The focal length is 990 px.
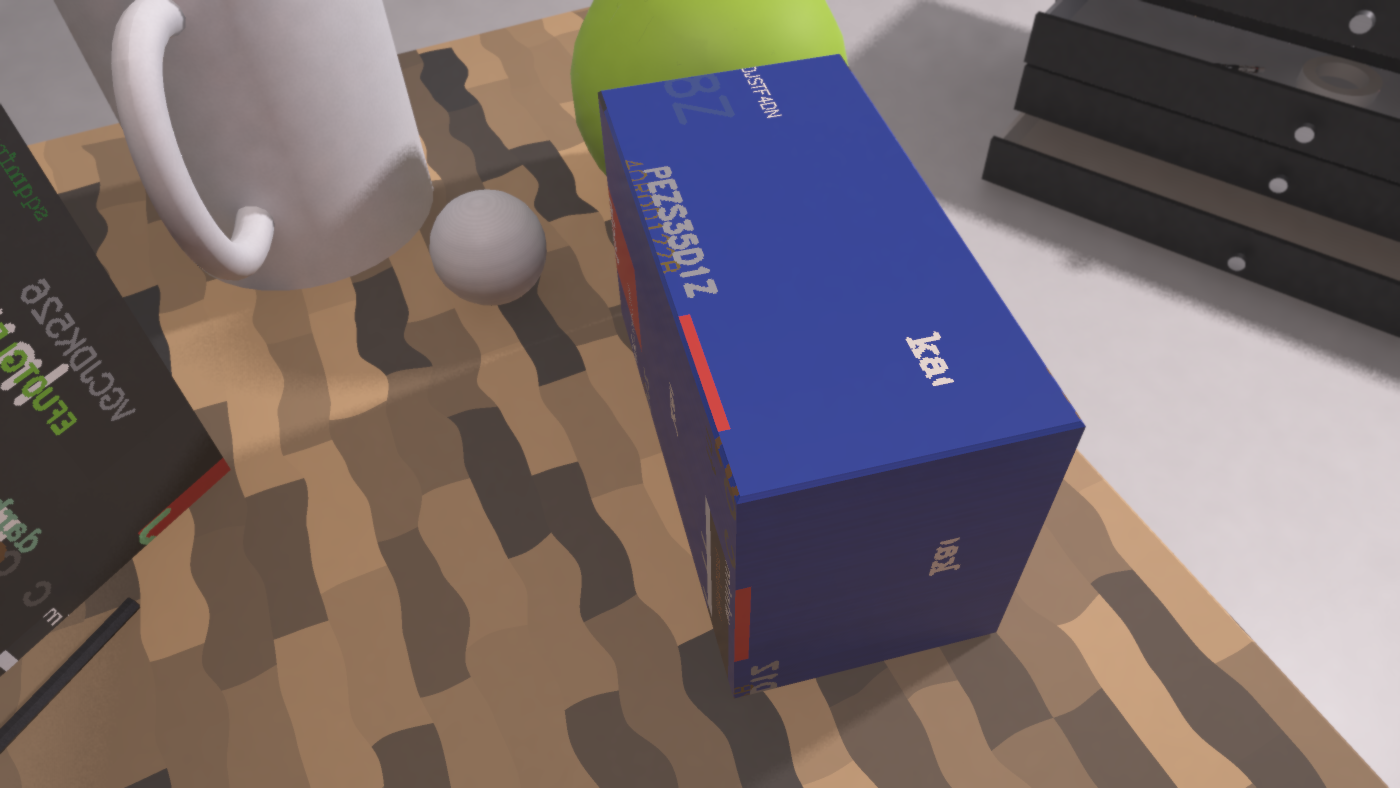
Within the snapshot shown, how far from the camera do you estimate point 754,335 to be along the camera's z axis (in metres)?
0.179

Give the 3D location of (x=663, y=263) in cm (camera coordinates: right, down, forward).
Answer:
(-0.7, -2.5, 19.2)

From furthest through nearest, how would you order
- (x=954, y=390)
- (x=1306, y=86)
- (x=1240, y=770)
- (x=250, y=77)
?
(x=1306, y=86)
(x=250, y=77)
(x=1240, y=770)
(x=954, y=390)

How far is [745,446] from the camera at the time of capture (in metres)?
0.162

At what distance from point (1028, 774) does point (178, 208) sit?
223mm

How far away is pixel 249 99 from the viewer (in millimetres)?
251

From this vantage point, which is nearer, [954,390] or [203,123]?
[954,390]

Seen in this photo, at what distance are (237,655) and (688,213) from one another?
0.139 meters

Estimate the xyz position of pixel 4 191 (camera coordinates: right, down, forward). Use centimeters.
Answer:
(-12.5, -3.6, 17.9)

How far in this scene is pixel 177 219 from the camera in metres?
0.231

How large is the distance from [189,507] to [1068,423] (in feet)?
0.676

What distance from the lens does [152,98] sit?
21.7 centimetres

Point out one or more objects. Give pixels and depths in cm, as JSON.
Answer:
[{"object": "mug", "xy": [264, 130], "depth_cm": 25.8}, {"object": "ball", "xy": [488, 247], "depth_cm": 26.8}]

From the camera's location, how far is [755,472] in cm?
15.9

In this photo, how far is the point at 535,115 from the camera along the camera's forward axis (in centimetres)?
35.6

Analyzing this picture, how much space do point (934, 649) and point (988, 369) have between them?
75 millimetres

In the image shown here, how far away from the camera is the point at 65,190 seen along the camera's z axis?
13.07 inches

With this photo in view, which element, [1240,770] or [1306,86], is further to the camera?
[1306,86]
